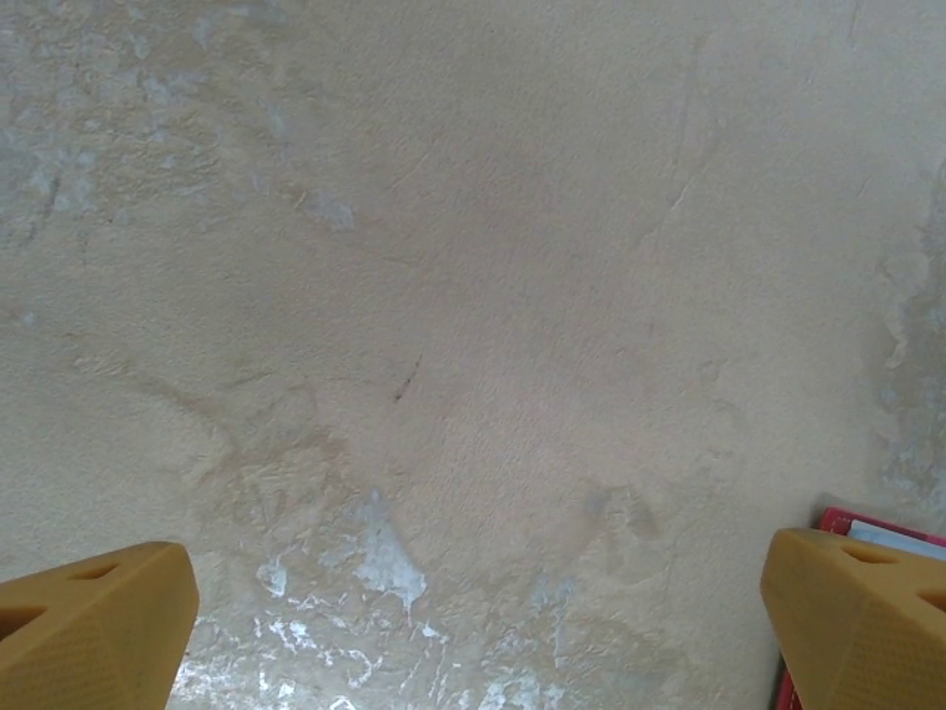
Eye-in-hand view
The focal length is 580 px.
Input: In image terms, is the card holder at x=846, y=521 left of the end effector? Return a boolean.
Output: False
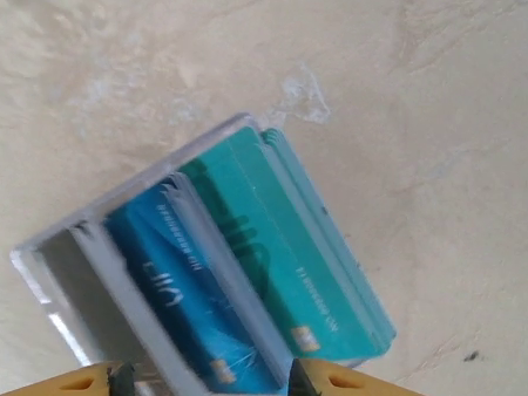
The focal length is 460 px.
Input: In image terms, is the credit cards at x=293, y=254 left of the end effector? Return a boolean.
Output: False
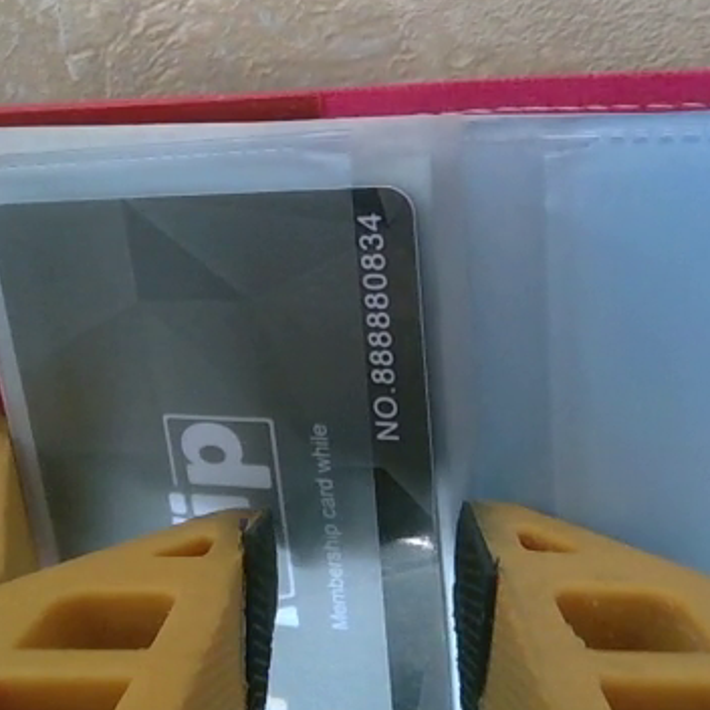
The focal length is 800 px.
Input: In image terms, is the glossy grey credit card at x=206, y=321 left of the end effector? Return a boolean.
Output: True
